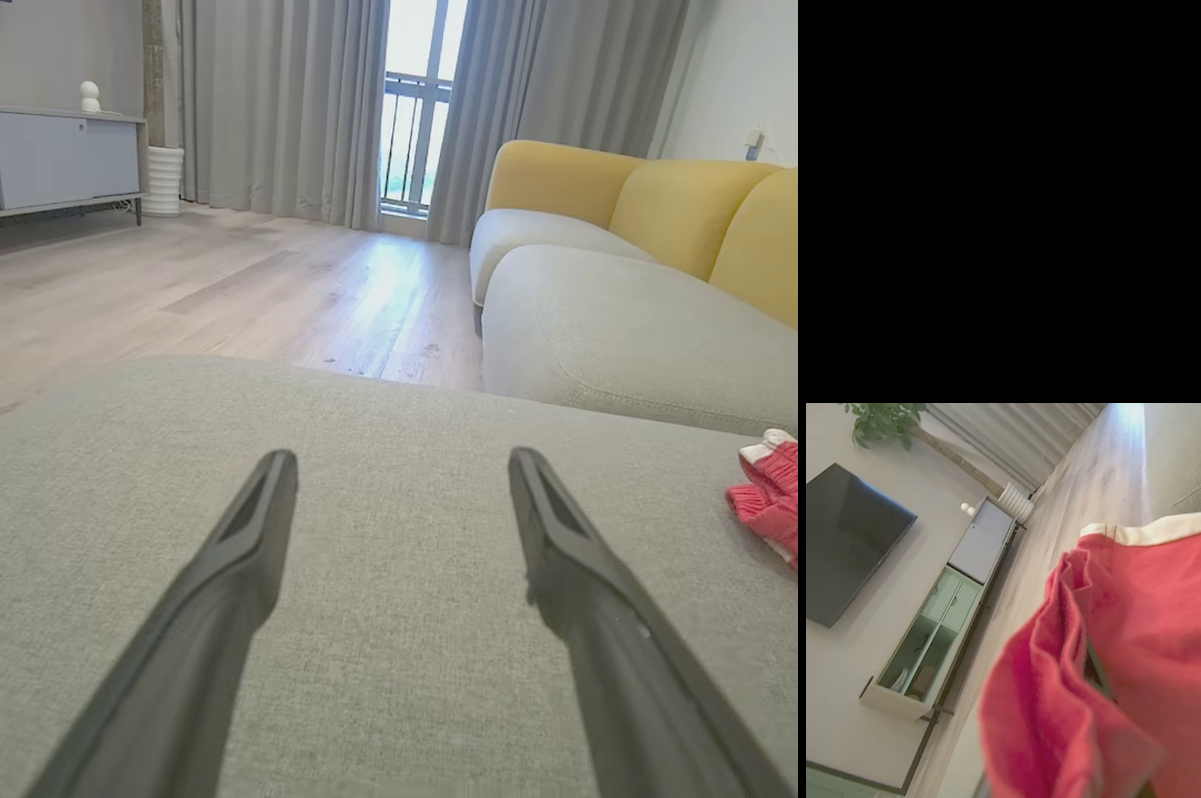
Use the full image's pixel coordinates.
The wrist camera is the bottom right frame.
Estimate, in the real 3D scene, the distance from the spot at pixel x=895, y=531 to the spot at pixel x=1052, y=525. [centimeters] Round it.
128 cm.
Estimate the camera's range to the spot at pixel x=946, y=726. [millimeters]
1992 mm.
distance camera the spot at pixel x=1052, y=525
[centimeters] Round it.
230 cm.
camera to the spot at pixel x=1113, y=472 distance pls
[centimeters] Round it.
171 cm.
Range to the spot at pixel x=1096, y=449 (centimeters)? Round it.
235 cm.
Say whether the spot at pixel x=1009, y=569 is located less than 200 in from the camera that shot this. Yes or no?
Yes.
